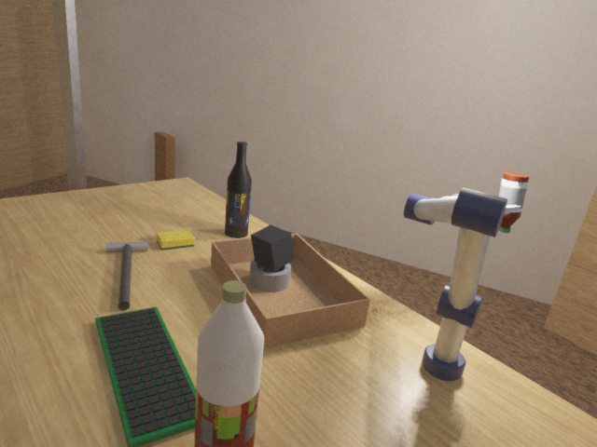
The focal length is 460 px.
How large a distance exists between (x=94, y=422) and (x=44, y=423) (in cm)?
7.6

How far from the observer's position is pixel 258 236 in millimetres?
1169

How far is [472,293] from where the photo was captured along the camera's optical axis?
851 mm

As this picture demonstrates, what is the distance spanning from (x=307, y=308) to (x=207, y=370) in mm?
549

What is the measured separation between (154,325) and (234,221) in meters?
0.529

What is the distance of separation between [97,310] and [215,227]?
1.817 feet

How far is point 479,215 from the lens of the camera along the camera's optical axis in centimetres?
71.8

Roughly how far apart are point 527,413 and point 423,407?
0.667 feet

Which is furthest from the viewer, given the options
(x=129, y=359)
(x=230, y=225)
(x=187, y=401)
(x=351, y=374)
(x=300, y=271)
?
(x=230, y=225)

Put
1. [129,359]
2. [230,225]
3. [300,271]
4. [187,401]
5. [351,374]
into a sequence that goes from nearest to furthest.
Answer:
[187,401], [129,359], [351,374], [300,271], [230,225]

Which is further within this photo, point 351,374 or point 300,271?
point 300,271

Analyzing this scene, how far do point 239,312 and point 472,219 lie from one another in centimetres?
39.8

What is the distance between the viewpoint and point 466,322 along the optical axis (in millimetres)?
881

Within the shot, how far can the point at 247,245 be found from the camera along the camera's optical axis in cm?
129.3

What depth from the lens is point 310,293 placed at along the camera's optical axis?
3.894 feet

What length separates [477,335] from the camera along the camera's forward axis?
8.582 feet

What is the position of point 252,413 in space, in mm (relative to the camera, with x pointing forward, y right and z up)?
(634, -64, -263)

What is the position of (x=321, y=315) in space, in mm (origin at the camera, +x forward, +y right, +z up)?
(1002, 50, -201)

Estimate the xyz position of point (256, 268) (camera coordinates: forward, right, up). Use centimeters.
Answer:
(118.0, -10.7, -11.7)

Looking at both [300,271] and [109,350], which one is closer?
[109,350]

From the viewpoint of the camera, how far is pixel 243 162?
1393 mm

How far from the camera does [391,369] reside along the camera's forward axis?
0.949 metres
